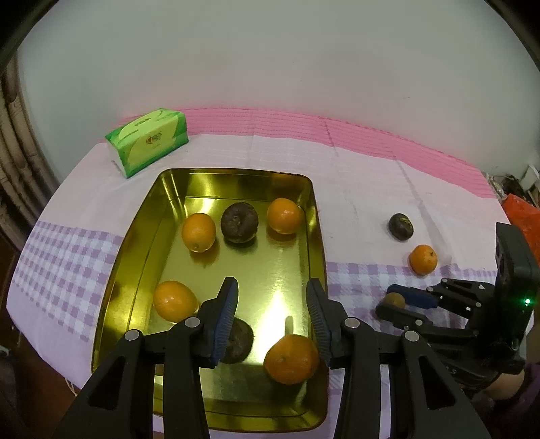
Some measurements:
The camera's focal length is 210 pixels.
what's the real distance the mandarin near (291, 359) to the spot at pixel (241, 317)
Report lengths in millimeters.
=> 76 millimeters
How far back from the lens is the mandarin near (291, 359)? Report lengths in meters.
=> 0.106 meters
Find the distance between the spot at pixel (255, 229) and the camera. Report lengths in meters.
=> 0.205 meters
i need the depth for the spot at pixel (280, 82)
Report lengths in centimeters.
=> 39.0 centimeters
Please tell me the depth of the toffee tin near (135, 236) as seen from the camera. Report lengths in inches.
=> 6.7 inches
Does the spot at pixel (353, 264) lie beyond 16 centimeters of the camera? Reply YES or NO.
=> YES
